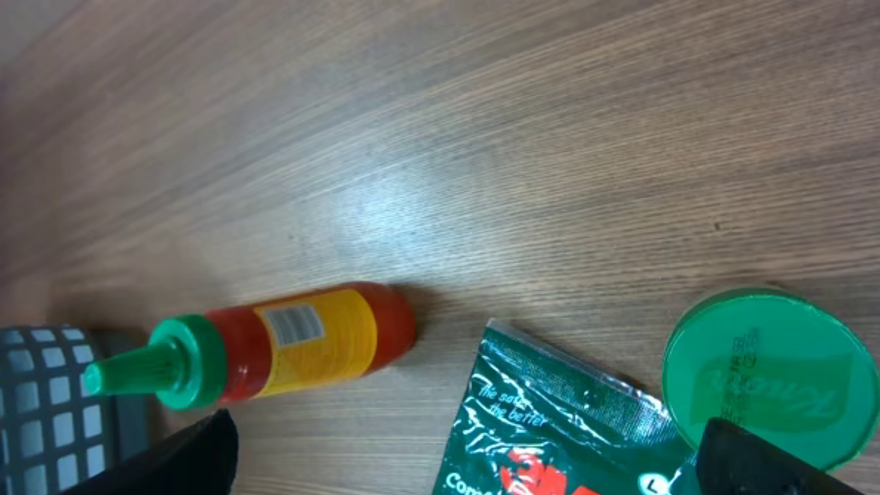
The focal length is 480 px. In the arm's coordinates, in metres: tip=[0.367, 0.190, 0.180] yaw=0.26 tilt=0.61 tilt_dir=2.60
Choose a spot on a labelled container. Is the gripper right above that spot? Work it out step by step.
Labelled container: at (769, 368)
Spot straight below the gripper: (620, 327)
Error right in the image ≈ 0.063 m
Error up in the image ≈ -0.001 m
Image right, in the arm's axes = (cos(yaw), sin(yaw)) = (cos(0.26), sin(0.26)) = (0.966, 0.257)
Image up, in the arm's axes = (-sin(yaw), cos(yaw)) = (-0.257, 0.966)
Move = error right × image right + error up × image up = 0.063 × (0.966, 0.257) + (-0.001) × (-0.257, 0.966) = (0.061, 0.015) m
Target = tip + move = (0.367, 0.190) + (0.061, 0.015) = (0.428, 0.205) m
Length of the move = √(0.061² + 0.015²) = 0.063 m
Lined up (within 0.02 m)? 0.063 ≥ 0.02, so no
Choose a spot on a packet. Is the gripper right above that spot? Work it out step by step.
Packet: at (568, 458)
Spot straight below the gripper: (620, 327)
Error right in the image ≈ -0.026 m
Error up in the image ≈ -0.073 m
Image right, in the arm's axes = (cos(yaw), sin(yaw)) = (cos(0.26), sin(0.26)) = (0.966, 0.257)
Image up, in the arm's axes = (-sin(yaw), cos(yaw)) = (-0.257, 0.966)
Move = error right × image right + error up × image up = -0.026 × (0.966, 0.257) + (-0.073) × (-0.257, 0.966) = (-0.006, -0.077) m
Target = tip + move = (0.367, 0.190) + (-0.006, -0.077) = (0.361, 0.113) m
Length of the move = √((-0.006)² + (-0.077)²) = 0.077 m
Lined up (within 0.02 m)? 0.077 ≥ 0.02, so no
